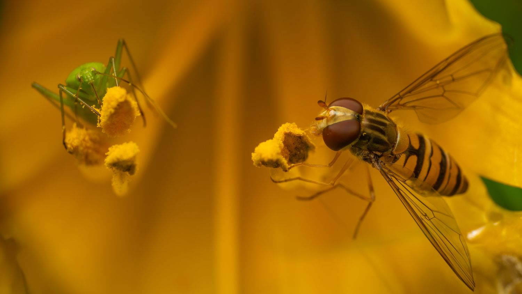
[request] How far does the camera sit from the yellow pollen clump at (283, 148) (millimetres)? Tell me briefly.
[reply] The depth of the yellow pollen clump at (283, 148) is 40 millimetres.
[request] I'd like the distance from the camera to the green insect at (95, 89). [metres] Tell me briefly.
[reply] The camera is separated from the green insect at (95, 89) by 0.042 metres.
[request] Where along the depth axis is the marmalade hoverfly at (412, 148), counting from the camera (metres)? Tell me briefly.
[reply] In camera coordinates, the marmalade hoverfly at (412, 148) has a depth of 0.044 metres.
